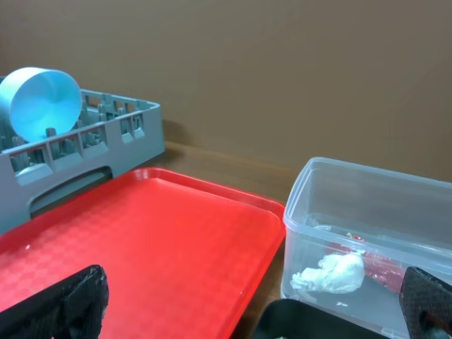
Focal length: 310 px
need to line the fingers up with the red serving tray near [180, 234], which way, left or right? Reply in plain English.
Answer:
Left, that's it.
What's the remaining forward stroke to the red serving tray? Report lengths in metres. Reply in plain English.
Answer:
0.257 meters more.
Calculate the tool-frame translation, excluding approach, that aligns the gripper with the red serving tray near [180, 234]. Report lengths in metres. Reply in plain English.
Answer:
The gripper should go 0.099 meters left and 0.175 meters down.
